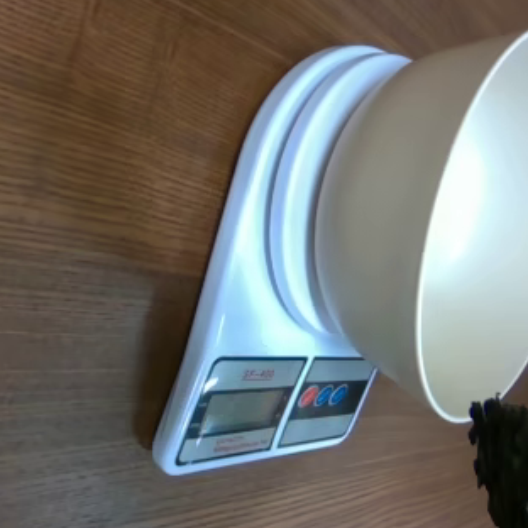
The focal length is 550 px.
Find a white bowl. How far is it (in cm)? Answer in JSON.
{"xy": [442, 288], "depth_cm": 30.4}
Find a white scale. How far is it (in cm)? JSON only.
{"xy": [264, 401], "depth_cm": 27.4}
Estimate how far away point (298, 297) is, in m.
0.245
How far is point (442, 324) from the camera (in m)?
0.292
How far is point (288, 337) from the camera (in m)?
0.269
